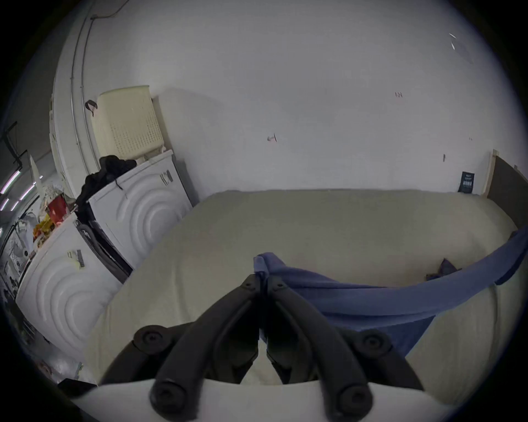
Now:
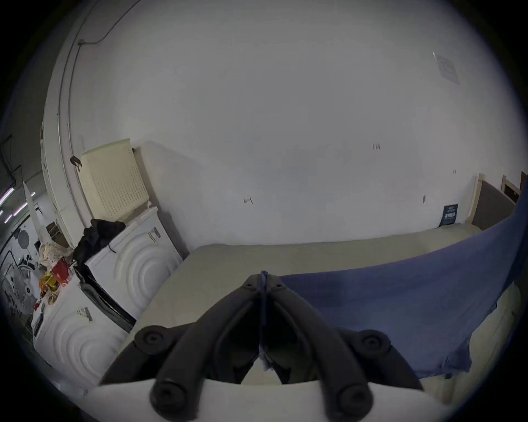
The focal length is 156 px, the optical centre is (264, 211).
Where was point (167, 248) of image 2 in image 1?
[179, 194]
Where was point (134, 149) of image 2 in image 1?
[152, 99]
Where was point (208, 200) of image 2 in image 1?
[228, 140]
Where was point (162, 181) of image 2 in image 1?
[179, 126]
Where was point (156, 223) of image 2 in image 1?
[170, 167]
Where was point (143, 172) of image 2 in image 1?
[159, 120]
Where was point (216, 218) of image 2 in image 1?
[235, 160]
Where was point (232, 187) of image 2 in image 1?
[255, 124]
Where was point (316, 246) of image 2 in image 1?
[341, 190]
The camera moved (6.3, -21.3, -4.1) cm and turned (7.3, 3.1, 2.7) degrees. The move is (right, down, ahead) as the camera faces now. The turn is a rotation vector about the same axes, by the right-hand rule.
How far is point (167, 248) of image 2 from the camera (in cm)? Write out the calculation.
In image 1: (179, 194)
Lens distortion: too large to triangulate
Estimated depth ≈ 88.8 cm
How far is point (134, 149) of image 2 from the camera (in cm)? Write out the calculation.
In image 1: (152, 99)
Lens distortion: too large to triangulate
Estimated depth ≈ 80.9 cm
